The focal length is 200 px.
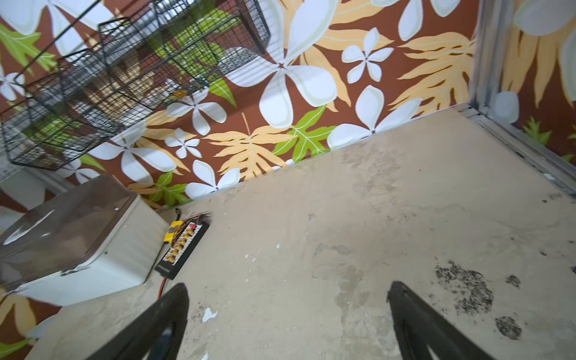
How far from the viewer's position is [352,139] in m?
0.537

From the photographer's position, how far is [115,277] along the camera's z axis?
451 millimetres

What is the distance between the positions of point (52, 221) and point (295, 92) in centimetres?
54.2

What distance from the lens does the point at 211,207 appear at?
1.936 ft

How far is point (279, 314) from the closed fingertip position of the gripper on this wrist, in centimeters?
25.9

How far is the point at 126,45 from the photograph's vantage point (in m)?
0.394

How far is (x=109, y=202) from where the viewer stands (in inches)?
18.28

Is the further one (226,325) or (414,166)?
(414,166)

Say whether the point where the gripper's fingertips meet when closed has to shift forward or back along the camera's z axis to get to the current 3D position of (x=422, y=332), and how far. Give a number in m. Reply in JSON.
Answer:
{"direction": "back", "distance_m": 0.023}

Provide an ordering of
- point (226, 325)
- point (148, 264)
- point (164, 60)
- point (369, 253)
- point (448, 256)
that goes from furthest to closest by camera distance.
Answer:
point (148, 264), point (164, 60), point (226, 325), point (369, 253), point (448, 256)

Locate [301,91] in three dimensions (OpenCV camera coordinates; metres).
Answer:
(0.033, -0.189, 0.467)

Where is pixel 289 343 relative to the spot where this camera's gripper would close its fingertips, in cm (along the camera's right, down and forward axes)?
(0.4, 16.1, 18.3)

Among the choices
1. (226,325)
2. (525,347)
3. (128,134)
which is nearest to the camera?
(525,347)

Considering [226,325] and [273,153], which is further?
[273,153]

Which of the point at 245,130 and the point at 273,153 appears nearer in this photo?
the point at 245,130

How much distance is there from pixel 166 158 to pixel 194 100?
0.217 m

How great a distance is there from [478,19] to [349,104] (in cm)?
25.5

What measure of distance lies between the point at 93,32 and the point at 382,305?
2.239ft

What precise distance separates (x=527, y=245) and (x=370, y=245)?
0.577ft

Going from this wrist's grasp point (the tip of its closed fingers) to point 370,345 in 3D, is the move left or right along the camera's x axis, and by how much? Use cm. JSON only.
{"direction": "right", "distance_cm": 10.0}

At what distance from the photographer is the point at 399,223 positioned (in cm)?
32.4

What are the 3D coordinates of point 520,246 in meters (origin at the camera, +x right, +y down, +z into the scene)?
(0.280, 0.075, 0.242)

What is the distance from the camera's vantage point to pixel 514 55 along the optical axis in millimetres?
359

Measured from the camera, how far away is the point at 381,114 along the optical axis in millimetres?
492

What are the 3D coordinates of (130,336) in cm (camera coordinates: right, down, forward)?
(-4.9, 4.7, 6.4)

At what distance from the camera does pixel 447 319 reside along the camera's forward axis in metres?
0.228

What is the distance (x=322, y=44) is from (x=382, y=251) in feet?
1.240
